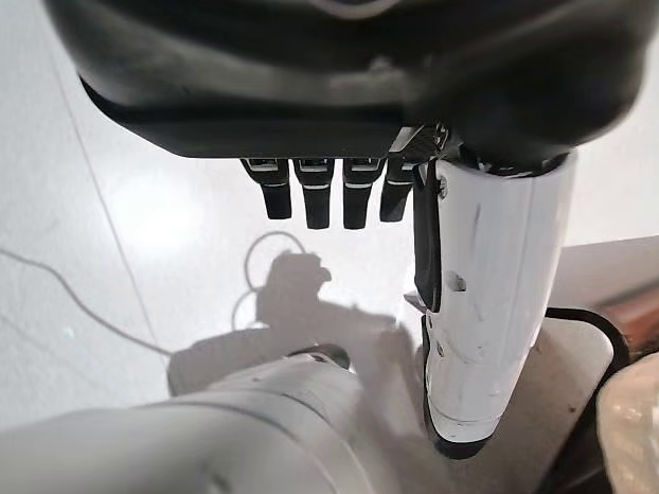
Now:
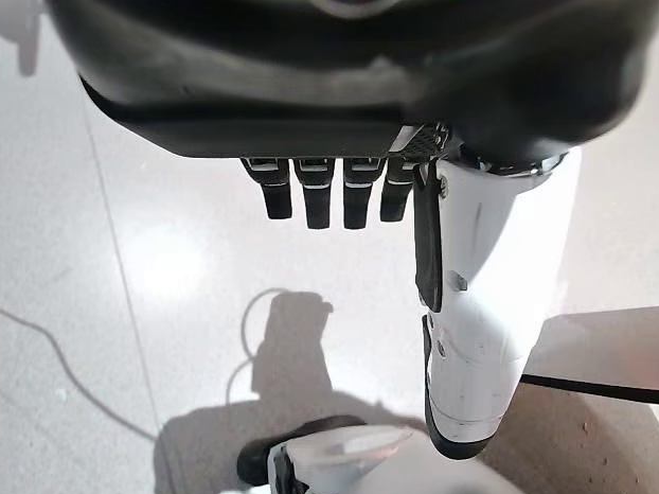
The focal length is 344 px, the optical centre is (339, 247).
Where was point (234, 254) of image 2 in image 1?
[217, 203]
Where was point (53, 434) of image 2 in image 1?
[67, 368]
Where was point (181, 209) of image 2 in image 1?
[161, 158]
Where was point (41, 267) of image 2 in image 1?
[32, 220]
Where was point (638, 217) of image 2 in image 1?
[610, 155]
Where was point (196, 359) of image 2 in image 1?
[189, 300]
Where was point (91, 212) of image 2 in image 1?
[72, 164]
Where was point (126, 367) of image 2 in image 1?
[125, 309]
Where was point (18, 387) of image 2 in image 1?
[28, 330]
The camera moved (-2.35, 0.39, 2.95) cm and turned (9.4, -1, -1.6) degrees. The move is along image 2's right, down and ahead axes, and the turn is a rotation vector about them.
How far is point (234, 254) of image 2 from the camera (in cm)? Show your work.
Match in image 1: (217, 203)
Lens distortion: small
Without the rotation = (217, 203) rotated by (-9.4, 1, 1.6) degrees = (225, 257)
Parallax in x = 225 - 234 = -9 px, too small to triangulate
Depth ≈ 55.7 cm
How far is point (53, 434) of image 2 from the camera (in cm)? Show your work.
Match in image 1: (67, 368)
Lens distortion: small
Without the rotation = (67, 368) rotated by (-9.4, 1, 1.6) degrees = (53, 425)
Parallax in y = 425 - 434 = -9 px, too small to triangulate
Depth ≈ 44.3 cm
